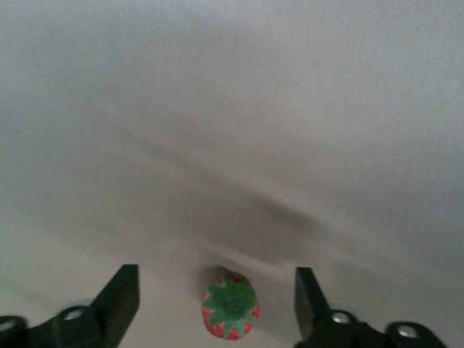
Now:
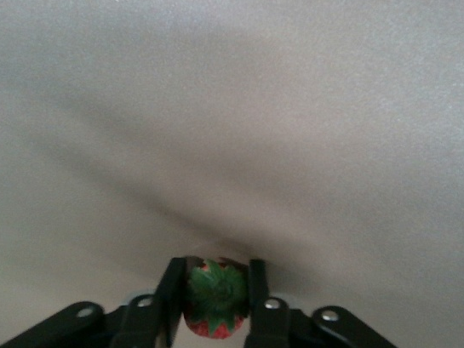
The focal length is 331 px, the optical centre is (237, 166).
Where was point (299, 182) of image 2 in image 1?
[298, 217]
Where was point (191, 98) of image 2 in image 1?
[213, 148]
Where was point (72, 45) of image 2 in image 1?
[120, 104]
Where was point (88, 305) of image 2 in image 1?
on the gripper
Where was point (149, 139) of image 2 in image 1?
[179, 178]
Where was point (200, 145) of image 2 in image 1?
[220, 184]
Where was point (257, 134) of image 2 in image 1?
[265, 178]
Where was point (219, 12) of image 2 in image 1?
[237, 84]
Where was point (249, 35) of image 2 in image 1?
[260, 102]
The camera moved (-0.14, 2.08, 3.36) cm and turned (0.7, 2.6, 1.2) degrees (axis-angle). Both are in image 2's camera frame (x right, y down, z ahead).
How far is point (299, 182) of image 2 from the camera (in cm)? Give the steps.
In image 1: (298, 217)
Lens distortion: small
Without the rotation = (298, 217) rotated by (-0.7, -2.6, -1.2) degrees = (284, 220)
Disparity in y = 220 - 182 = 38 px
Pixels from centre = 220 - 166 = 54 px
Depth = (focal length * move down - pixels from centre * move ahead) / disparity = (331 * 2.08 - 54 * 3.36) / 38 = (688.48 - 181.44) / 38 = 507.04 / 38 = 13.3 cm
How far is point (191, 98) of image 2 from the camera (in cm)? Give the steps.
In image 1: (213, 148)
Lens distortion: small
Without the rotation = (213, 148) rotated by (-0.7, -2.6, -1.2) degrees = (198, 153)
Disparity in y = 153 - 98 = 55 px
Pixels from centre = 153 - 166 = -13 px
Depth = (focal length * move down - pixels from centre * move ahead) / disparity = (331 * 2.08 - (-13) * 3.36) / 55 = (688.48 - (-43.68)) / 55 = 732.16 / 55 = 13.3 cm
